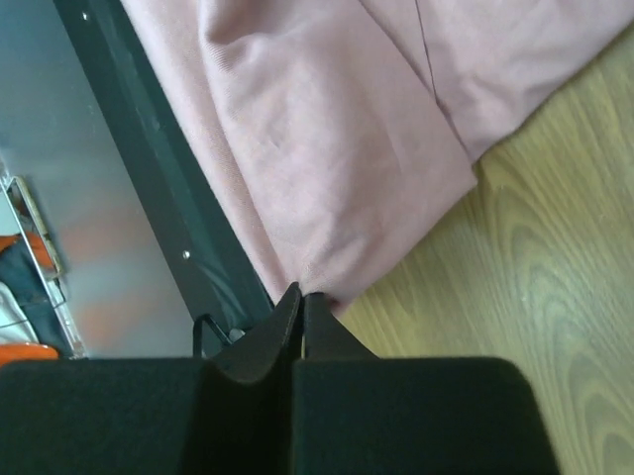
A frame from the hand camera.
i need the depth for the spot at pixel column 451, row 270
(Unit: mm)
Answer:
209 millimetres
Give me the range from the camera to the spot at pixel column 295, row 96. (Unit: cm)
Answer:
15.4 centimetres
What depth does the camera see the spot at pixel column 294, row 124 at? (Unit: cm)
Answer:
15.5 centimetres
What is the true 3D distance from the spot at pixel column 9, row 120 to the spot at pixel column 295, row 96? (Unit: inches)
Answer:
25.0 inches
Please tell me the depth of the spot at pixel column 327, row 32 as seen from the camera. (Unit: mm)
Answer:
164 millimetres
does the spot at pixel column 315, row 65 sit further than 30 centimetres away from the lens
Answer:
No
